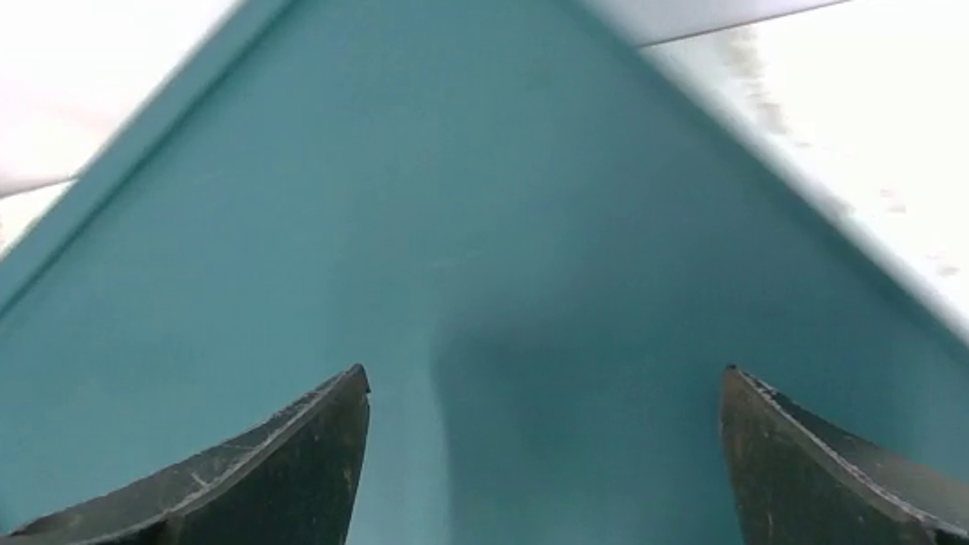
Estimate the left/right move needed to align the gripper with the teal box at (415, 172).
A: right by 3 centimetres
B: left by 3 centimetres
B

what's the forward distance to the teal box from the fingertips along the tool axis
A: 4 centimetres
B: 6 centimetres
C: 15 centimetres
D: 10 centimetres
B

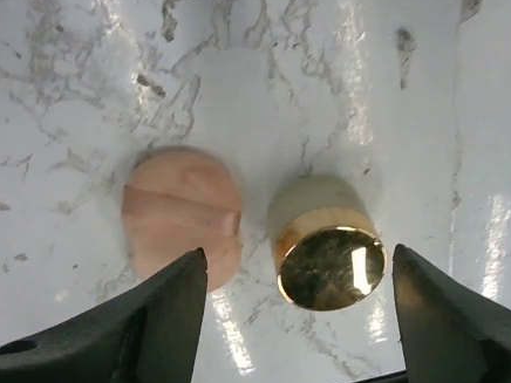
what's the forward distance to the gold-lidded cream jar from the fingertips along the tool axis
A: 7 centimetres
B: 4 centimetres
B

